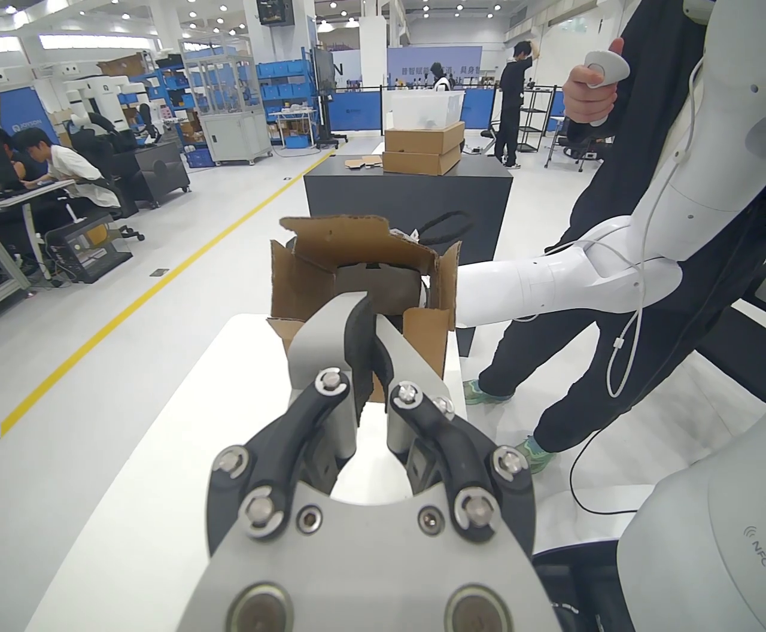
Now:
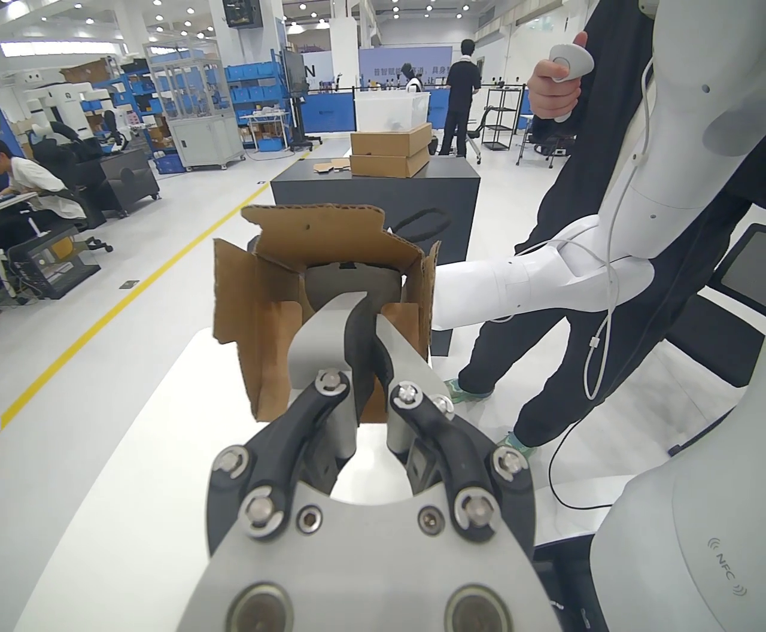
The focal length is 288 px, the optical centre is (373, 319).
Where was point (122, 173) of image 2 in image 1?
[155, 165]
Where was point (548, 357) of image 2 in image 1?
[574, 363]
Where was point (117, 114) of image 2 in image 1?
[152, 107]
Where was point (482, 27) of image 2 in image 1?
[513, 27]
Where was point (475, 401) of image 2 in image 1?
[494, 403]
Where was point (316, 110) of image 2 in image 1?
[343, 108]
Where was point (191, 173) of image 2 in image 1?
[220, 168]
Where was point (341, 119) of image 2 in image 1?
[367, 118]
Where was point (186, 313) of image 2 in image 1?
[212, 302]
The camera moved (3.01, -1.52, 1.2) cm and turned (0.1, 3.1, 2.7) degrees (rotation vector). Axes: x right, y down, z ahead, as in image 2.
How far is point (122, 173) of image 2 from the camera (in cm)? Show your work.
Same point in image 1: (155, 165)
Lens distortion: too large to triangulate
Depth: about 318.0 cm
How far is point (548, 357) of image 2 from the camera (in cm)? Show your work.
Same point in image 1: (574, 363)
Lens distortion: small
Corrected for the turn = (574, 363) rotated by (-0.1, -3.1, -2.7) degrees = (553, 353)
Disparity in x = 553 - 548 = 5 px, too small to triangulate
Depth: about 149.4 cm
